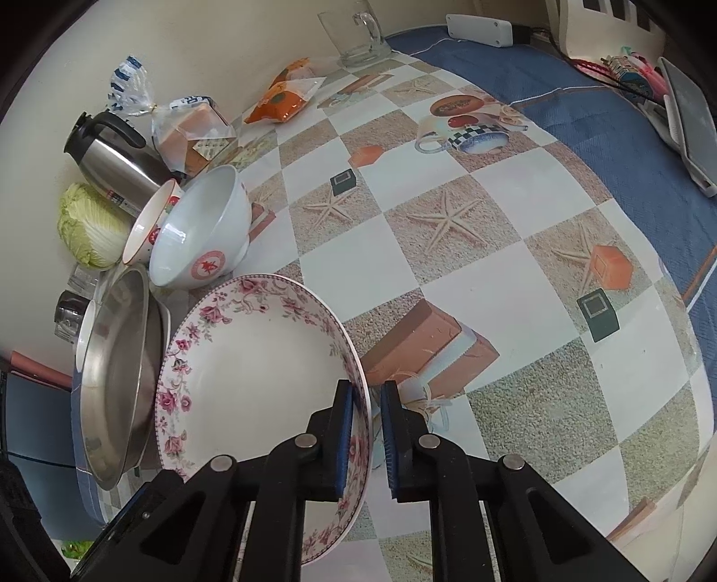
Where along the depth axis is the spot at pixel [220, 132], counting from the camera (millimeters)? 318
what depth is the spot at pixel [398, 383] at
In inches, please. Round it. 5
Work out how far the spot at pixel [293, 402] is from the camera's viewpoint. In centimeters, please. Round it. 15
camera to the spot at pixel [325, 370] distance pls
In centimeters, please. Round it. 14
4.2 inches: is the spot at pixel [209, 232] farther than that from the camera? Yep.
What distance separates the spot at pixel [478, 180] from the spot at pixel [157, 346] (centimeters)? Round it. 26
